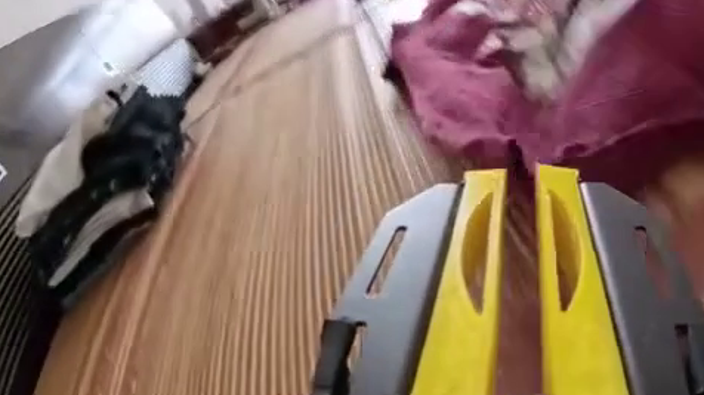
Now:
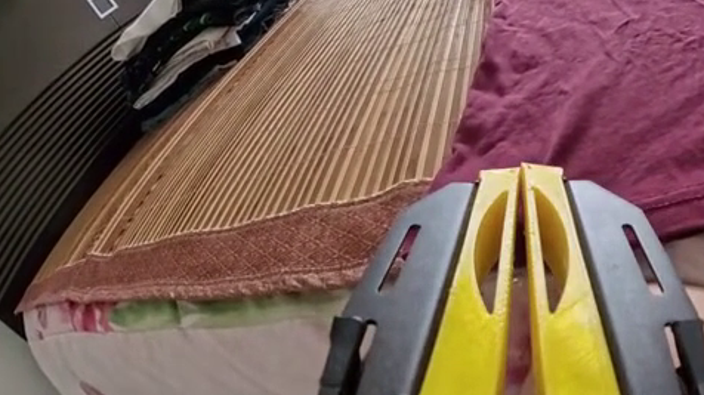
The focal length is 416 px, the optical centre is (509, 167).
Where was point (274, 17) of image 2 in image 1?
[176, 166]
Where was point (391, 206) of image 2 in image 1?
hidden
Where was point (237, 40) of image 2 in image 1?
[149, 201]
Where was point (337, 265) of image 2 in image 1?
out of view
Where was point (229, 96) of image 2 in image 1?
[174, 269]
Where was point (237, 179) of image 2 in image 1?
[253, 368]
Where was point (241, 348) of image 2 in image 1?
out of view
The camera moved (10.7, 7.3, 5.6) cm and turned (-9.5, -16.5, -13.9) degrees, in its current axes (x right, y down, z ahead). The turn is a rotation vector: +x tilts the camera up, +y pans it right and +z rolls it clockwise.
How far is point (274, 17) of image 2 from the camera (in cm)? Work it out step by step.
In image 1: (176, 166)
Lens distortion: too large to triangulate
Depth by eye: about 97.8 cm
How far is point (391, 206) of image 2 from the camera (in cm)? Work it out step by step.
In image 1: hidden, so can't triangulate
Depth by eye: about 27.9 cm
